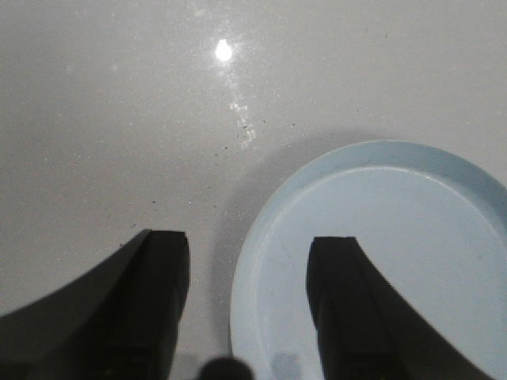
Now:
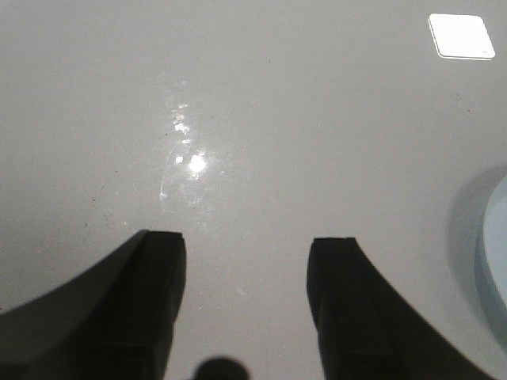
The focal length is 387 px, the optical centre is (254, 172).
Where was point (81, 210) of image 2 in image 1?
hidden
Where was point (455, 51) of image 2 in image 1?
out of view
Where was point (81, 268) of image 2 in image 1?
hidden
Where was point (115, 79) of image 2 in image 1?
[157, 40]
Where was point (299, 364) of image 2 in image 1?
out of view
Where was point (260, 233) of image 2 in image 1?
hidden
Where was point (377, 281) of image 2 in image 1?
on the gripper
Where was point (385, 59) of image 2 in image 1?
out of view
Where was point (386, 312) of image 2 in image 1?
on the gripper
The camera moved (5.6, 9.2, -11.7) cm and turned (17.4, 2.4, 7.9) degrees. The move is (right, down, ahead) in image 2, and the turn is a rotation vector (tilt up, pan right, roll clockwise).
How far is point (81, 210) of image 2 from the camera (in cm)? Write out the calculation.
In image 1: hidden, so can't triangulate
Depth ~ 30.5 cm
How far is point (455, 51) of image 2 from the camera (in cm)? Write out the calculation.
In image 1: out of view, so can't triangulate
Depth ~ 42.4 cm
